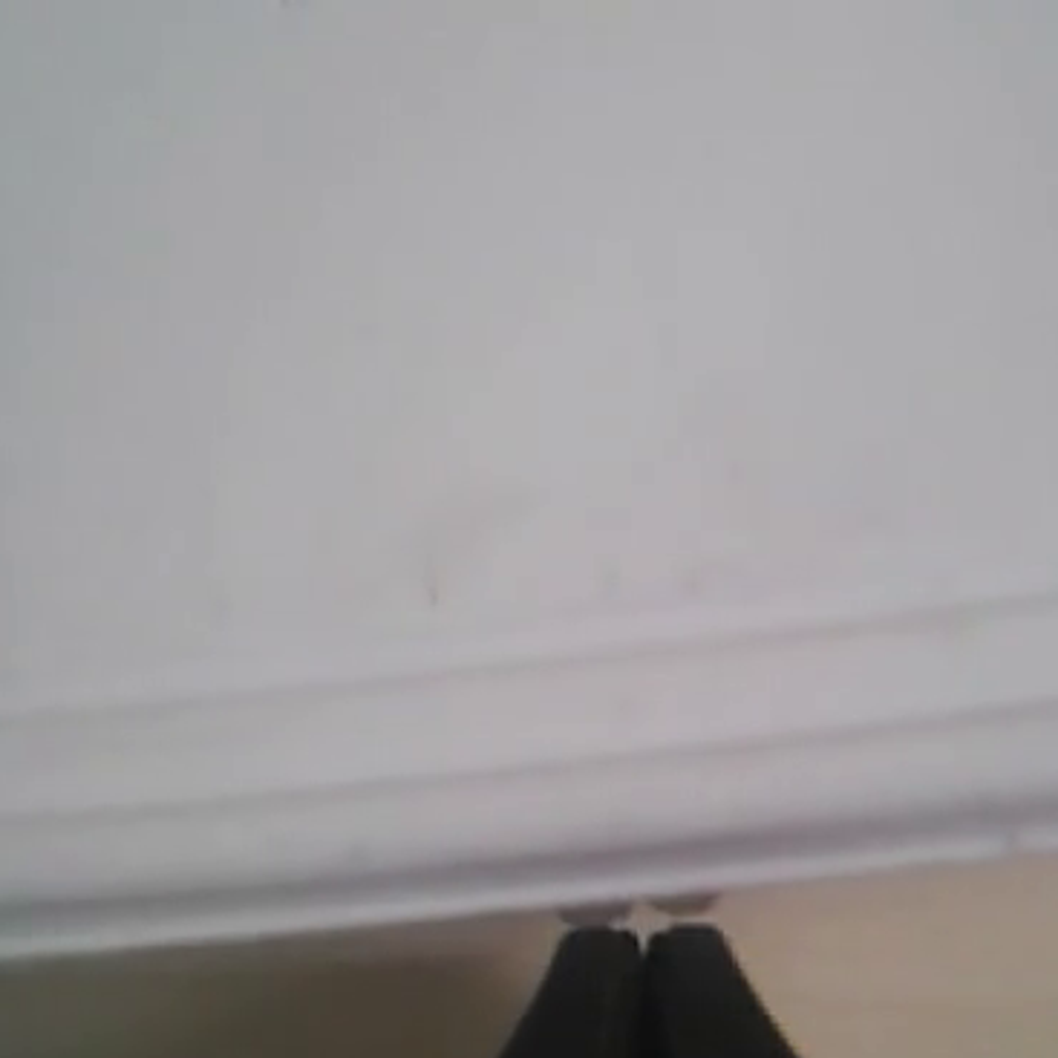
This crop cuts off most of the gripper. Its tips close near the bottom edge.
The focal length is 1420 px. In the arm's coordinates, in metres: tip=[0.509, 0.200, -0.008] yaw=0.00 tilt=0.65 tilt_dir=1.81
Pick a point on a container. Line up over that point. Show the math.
Container: pixel (578, 436)
Where the gripper would land: (671, 1037)
Error right in the image: about -0.012 m
Error up in the image: about 0.064 m
Image right, in the arm's axes = (cos(yaw), sin(yaw)) = (cos(0.00), sin(0.00)) = (1.000, 0.000)
Image up, in the arm's axes = (-sin(yaw), cos(yaw)) = (0.000, 1.000)
Move = error right * image right + error up * image up = -0.012 * (1.000, 0.000) + 0.064 * (0.000, 1.000) = (-0.012, 0.064) m
New position = tip + move = (0.509, 0.200) + (-0.012, 0.064) = (0.497, 0.264) m
Distance to move = sqrt((-0.012)^2 + 0.064^2) = 0.065 m
Lined up already (within 0.02 m)? 0.065 >= 0.02, so no
